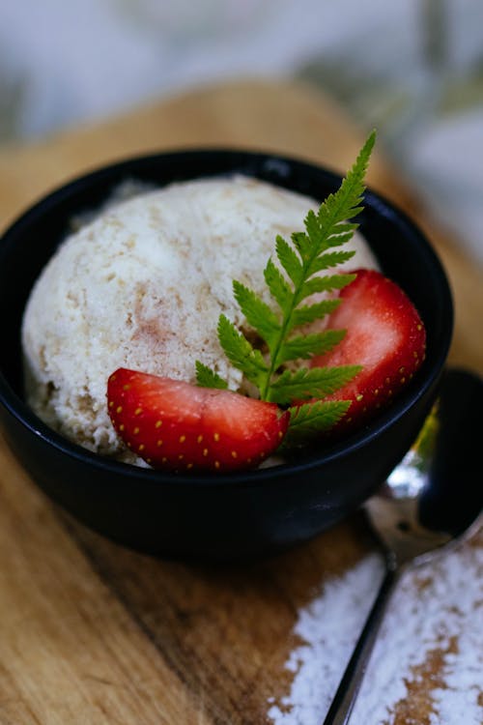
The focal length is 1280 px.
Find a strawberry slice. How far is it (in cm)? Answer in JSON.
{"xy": [192, 423], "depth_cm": 27.0}
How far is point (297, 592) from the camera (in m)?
0.315
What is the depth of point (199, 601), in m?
0.313
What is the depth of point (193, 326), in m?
0.295
